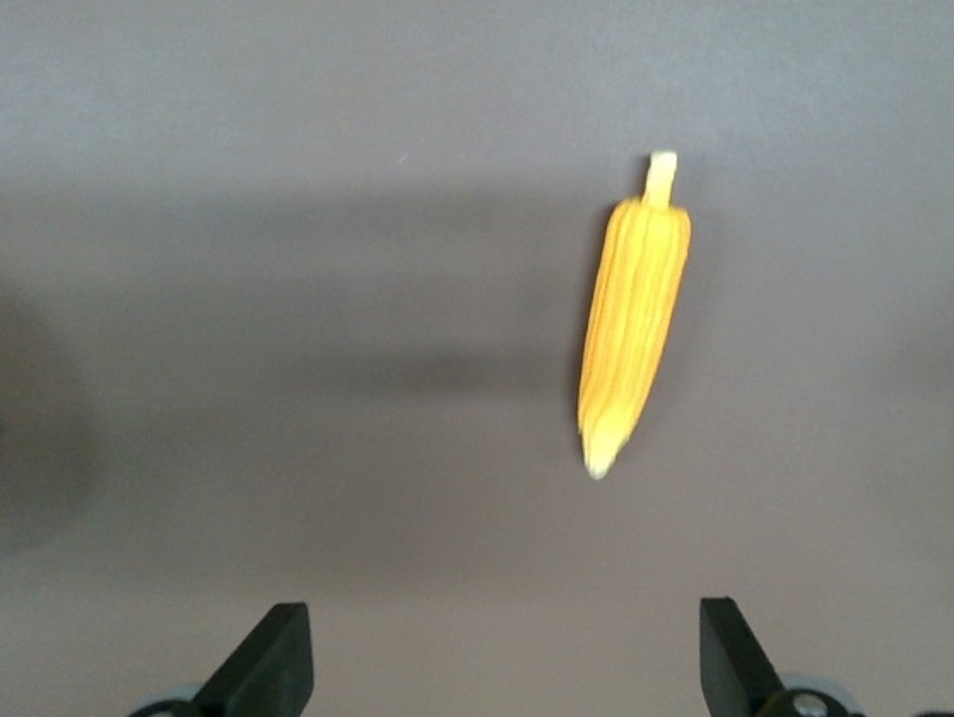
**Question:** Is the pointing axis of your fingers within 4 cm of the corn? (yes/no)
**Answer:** No

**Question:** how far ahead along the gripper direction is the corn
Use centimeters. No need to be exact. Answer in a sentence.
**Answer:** Ignoring sideways offset, the corn is ahead of the fingertips along the approach axis by 23 cm.

